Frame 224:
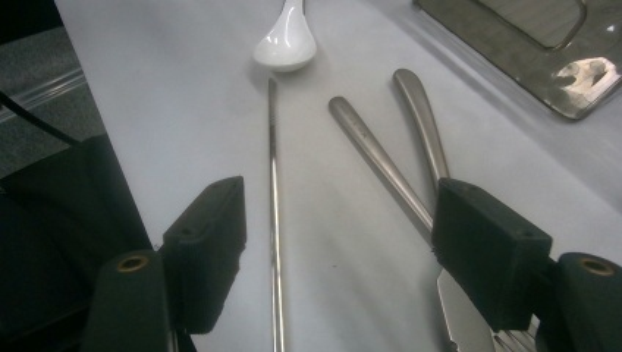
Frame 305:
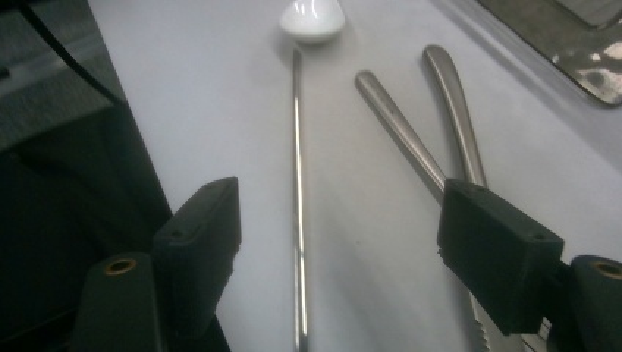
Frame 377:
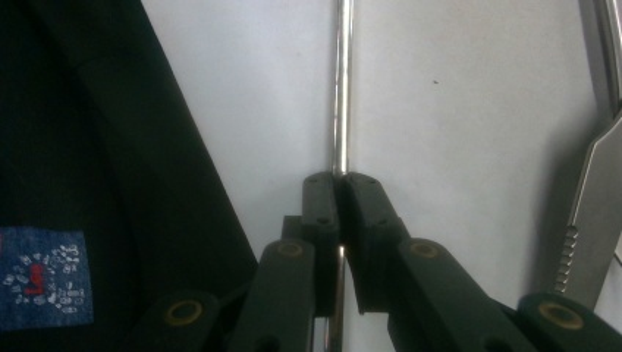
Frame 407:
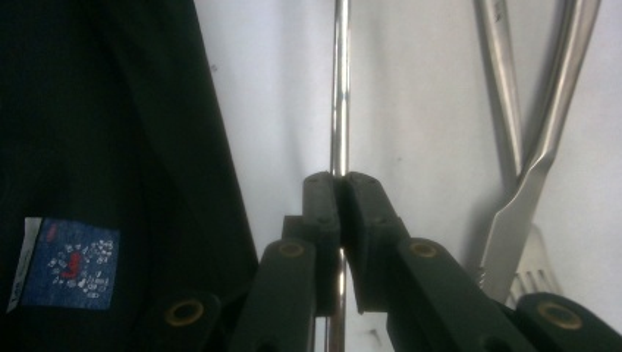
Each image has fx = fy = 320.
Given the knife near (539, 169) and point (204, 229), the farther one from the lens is point (204, 229).
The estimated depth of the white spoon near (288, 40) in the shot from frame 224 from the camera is 225 mm.
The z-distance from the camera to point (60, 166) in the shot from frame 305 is 255 mm.
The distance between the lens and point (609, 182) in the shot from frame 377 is 97 mm.
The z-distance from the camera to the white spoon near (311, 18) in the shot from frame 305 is 215 mm.
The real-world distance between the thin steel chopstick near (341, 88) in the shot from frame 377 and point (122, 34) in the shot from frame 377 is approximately 124 mm.
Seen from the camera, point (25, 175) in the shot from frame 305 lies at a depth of 240 mm.
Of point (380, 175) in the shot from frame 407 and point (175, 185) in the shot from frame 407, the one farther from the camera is point (175, 185) in the shot from frame 407.
